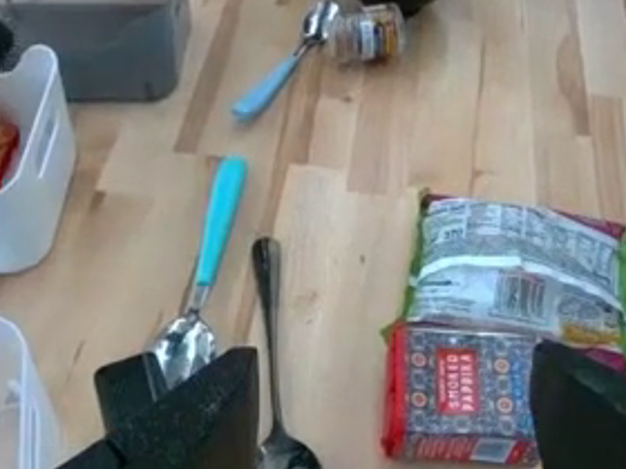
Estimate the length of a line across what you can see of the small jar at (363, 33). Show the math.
Physical size ≈ 6.3 cm
Edge pixels: (325, 33), (403, 33)
Size in the image = 403 - 325 = 78 px
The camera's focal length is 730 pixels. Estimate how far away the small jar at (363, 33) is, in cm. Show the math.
Distance = focal length · physical size / size in the image = 730 · 6.3 / 78 = 59.0 cm
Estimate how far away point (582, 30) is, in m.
0.630
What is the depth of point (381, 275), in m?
0.474
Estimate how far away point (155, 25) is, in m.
0.530
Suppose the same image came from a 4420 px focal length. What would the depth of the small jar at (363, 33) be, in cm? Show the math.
Distance = focal length · physical size / size in the image = 4420 · 6.3 / 78 = 357.0 cm
